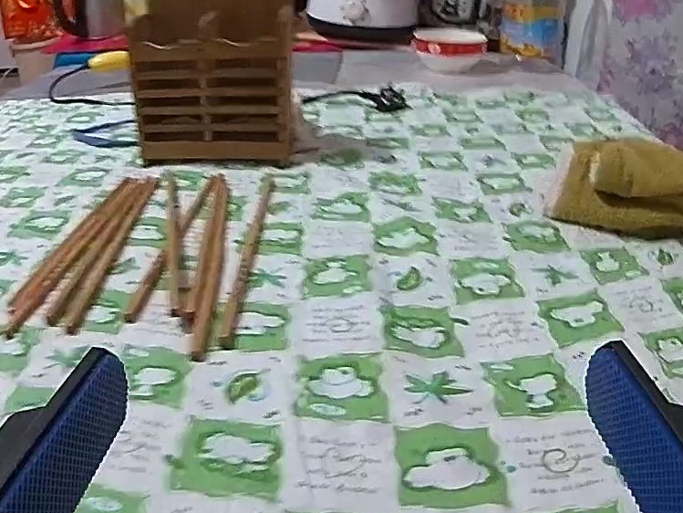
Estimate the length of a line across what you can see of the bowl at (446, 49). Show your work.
Actual span ≈ 11.6 cm
Edge pixels: (415, 50), (486, 50)
Apparent span = 486 - 415 = 71 px
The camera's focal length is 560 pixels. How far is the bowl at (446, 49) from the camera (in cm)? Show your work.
Distance = focal length * actual span / apparent span = 560 * 11.6 / 71 = 91.5 cm
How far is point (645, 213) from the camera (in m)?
0.381
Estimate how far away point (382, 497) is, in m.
0.196
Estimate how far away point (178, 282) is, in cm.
32.9
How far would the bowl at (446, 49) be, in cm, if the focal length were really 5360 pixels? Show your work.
Distance = focal length * actual span / apparent span = 5360 * 11.6 / 71 = 875.7 cm
